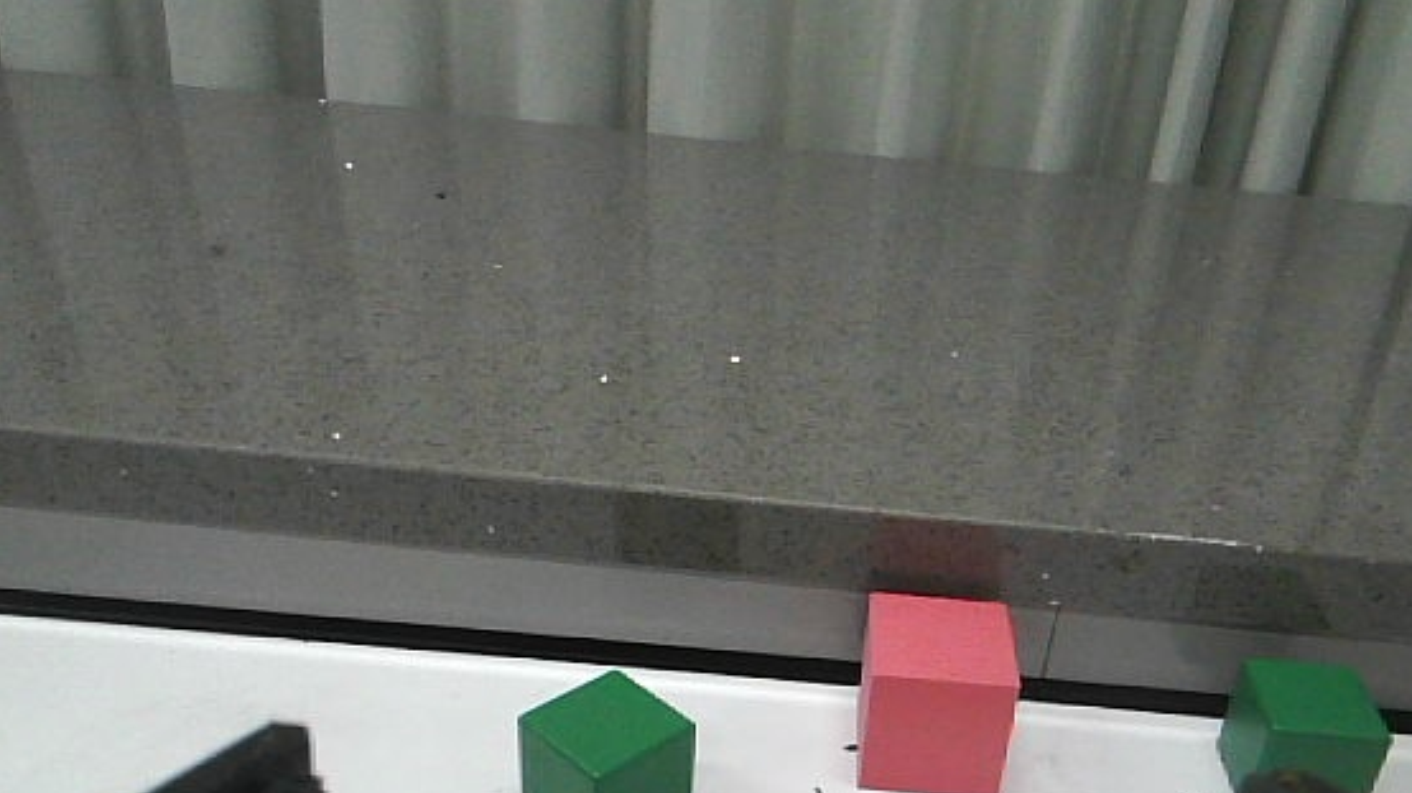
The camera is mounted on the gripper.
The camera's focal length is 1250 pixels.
the pink cube located at [941, 684] aperture needed ... 6.0 centimeters
depth reading for the pink cube located at [941, 684] ... 48.9 centimeters
the green cube located at [607, 753] depth estimate ... 45.3 centimeters
